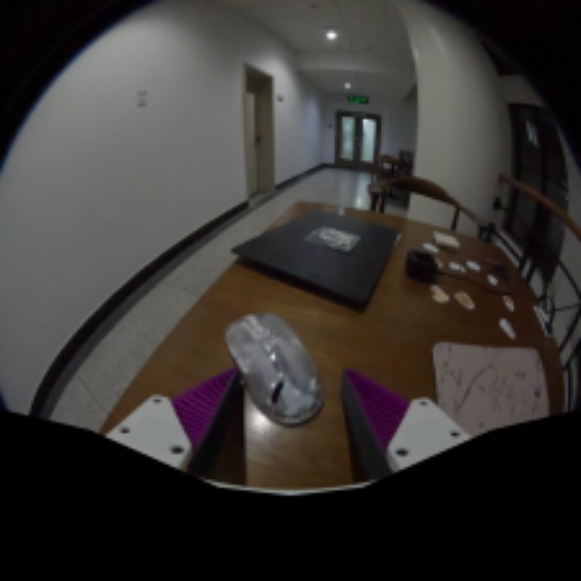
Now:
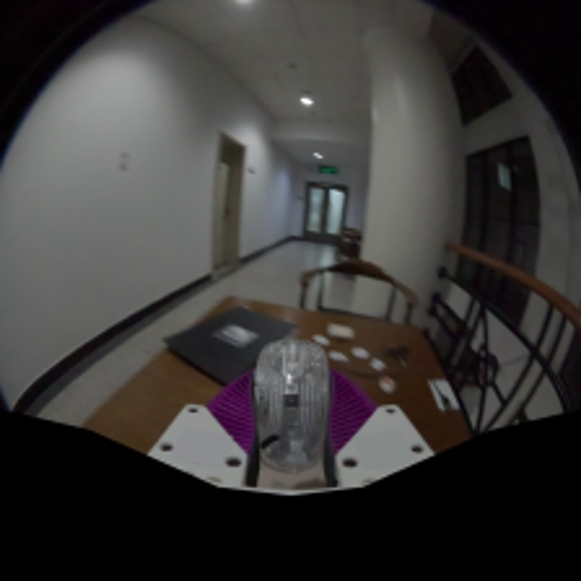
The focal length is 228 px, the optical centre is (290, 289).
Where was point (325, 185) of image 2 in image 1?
[356, 114]
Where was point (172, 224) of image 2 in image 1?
[202, 153]
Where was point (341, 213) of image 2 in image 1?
[374, 142]
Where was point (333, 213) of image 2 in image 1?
[366, 142]
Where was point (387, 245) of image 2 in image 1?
[444, 168]
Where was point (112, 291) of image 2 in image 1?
[141, 231]
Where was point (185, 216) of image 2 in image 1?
[215, 144]
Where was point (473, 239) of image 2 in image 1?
[515, 181]
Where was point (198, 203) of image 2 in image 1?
[228, 131]
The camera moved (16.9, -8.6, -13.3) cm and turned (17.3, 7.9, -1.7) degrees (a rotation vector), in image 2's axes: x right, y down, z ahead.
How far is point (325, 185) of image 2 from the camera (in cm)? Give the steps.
In image 1: (356, 114)
Lens distortion: too large to triangulate
Depth by eye ≈ 644.0 cm
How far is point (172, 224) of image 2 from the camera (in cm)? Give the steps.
In image 1: (202, 153)
Lens distortion: too large to triangulate
Depth by eye ≈ 209.6 cm
